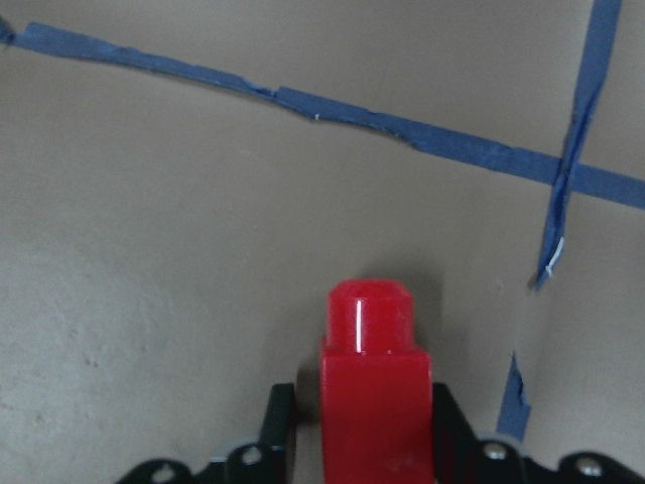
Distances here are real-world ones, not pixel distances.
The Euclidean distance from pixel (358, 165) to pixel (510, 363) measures 87 millimetres.
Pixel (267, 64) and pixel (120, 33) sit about 52 millimetres from each other.
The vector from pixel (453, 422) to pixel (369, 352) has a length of 29 millimetres.
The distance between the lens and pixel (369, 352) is 133 millimetres.
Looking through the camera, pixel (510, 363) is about 163 millimetres away.
